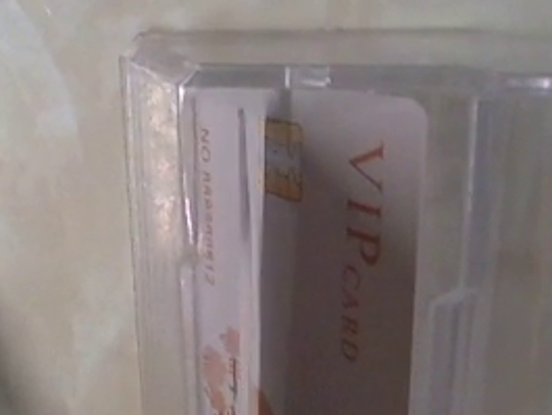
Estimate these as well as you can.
pixel (117,230) depth value (mm) ... 154
range to pixel (421,142) (mm) ... 99
depth to pixel (113,71) (mm) ... 146
